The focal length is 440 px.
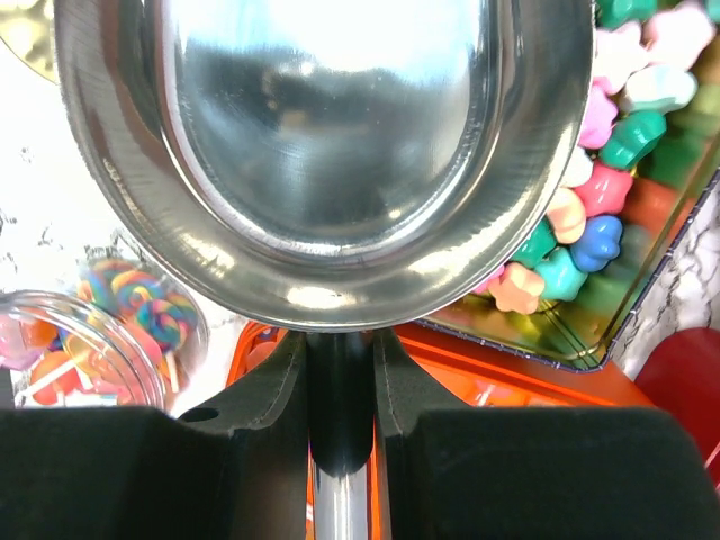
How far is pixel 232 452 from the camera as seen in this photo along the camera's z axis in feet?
0.16

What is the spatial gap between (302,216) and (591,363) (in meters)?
0.12

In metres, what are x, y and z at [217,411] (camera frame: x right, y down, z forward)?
(-0.025, 0.024, 0.077)

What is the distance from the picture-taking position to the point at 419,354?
0.15 metres

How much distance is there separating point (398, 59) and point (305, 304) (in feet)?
0.23

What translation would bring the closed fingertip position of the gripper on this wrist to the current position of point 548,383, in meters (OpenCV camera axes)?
(0.073, 0.020, 0.010)

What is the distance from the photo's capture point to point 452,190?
0.400ft

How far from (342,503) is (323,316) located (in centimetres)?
4.9

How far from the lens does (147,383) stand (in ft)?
0.57

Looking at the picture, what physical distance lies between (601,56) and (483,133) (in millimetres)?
73

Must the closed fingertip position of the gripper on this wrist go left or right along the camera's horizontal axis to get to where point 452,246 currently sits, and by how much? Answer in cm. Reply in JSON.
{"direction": "right", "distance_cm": 2.9}

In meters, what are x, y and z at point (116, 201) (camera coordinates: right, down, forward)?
(-0.057, -0.016, 0.101)

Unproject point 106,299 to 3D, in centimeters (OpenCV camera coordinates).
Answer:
(-10.5, 1.1, 18.0)

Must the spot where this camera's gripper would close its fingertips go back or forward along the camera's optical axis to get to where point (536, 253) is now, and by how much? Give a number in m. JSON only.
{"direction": "forward", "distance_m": 0.033}

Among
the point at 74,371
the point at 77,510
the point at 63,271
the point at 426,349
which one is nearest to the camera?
the point at 77,510

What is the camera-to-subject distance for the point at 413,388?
0.09 meters

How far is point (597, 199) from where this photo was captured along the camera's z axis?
0.570ft

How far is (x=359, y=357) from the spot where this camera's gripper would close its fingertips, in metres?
0.04

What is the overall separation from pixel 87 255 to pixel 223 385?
90 mm

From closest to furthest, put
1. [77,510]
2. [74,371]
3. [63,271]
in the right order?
[77,510] < [74,371] < [63,271]

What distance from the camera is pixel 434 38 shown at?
0.391 ft

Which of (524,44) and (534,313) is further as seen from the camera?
(534,313)

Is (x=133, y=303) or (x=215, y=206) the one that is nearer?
(x=215, y=206)

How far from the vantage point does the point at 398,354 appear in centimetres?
11.1

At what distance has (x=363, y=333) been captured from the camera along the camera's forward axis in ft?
0.37

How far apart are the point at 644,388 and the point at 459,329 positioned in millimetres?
123

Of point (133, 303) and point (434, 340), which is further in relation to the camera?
point (133, 303)
